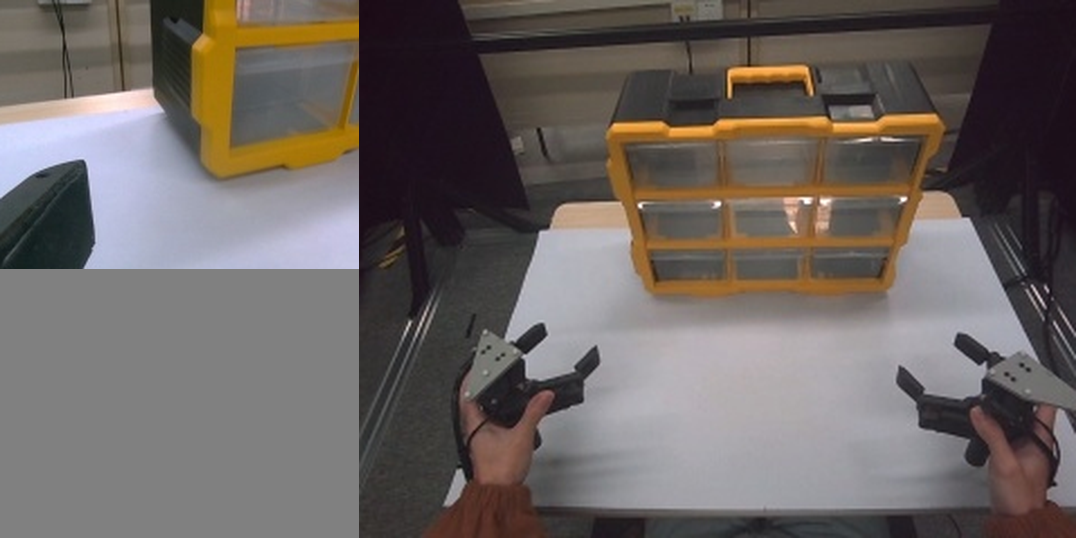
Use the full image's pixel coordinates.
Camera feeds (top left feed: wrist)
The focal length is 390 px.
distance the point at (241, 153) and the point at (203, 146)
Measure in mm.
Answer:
About 32 millimetres
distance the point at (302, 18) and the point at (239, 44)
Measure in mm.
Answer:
About 56 millimetres
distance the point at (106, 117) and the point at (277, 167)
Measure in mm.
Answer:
About 184 millimetres
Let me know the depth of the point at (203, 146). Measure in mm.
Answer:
About 297 millimetres
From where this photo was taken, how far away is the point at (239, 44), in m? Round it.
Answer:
About 0.26 metres
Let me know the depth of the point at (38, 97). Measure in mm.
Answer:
About 1480 millimetres
